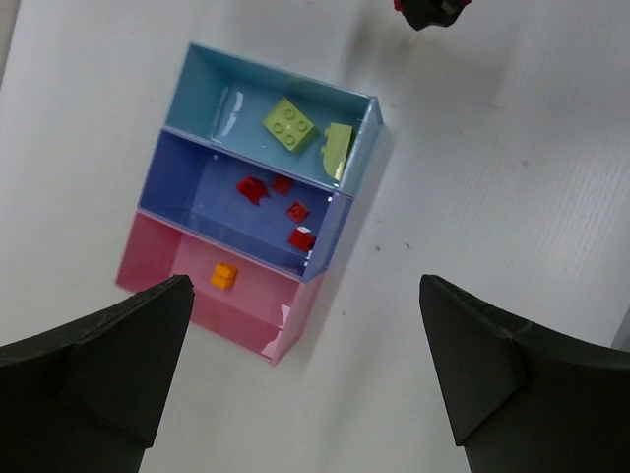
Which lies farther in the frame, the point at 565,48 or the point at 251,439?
the point at 251,439

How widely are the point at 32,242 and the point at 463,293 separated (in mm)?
515

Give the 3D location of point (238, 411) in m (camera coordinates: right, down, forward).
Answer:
(-0.082, 0.176, 0.399)

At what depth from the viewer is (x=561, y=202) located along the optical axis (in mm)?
317

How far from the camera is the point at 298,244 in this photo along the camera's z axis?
0.357 m

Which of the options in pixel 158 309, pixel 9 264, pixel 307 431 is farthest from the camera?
pixel 9 264

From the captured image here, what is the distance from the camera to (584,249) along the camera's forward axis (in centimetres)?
31.5

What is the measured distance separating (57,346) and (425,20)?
29.3cm

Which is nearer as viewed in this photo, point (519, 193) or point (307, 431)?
point (519, 193)

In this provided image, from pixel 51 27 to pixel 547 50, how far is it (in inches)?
20.35

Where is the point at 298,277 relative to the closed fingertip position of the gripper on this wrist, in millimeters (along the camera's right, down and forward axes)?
(-9, 12, 154)

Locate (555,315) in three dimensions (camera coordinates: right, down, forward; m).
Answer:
(0.201, 0.062, 0.322)

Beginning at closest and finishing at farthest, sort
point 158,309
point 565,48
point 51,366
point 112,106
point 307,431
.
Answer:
point 51,366
point 158,309
point 565,48
point 307,431
point 112,106

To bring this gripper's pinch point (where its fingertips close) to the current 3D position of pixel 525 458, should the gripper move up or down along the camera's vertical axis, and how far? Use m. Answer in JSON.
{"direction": "down", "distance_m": 0.028}

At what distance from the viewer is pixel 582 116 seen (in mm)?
311

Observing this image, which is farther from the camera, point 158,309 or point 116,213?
point 116,213

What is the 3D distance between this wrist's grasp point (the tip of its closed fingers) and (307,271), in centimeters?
15.1

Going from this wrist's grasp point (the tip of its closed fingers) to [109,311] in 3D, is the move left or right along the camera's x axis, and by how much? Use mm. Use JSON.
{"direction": "left", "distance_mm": 51}

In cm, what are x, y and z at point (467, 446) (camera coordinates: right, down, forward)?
(4.1, 5.6, 10.5)

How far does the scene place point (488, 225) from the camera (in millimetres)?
332

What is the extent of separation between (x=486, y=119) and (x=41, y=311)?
1.740ft

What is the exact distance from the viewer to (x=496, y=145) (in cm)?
32.8

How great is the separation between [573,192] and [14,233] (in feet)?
1.971

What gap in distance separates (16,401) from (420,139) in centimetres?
33.4

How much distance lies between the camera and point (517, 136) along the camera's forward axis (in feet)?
1.060

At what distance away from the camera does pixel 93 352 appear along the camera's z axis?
0.087 metres

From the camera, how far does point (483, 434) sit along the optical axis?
0.094 meters
